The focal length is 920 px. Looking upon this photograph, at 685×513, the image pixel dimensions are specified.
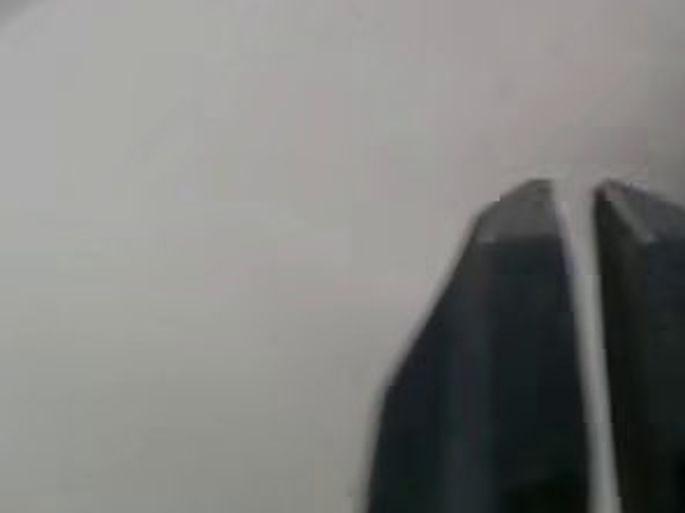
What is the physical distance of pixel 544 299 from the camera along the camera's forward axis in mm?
71

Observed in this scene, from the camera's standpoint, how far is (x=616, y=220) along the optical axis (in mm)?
82

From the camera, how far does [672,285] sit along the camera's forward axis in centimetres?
7.1

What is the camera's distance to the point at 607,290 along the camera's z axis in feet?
0.272

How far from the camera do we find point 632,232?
0.078 meters

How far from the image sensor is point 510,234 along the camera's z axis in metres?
0.078

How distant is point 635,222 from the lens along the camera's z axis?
3.12 inches

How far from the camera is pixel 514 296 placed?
71 mm
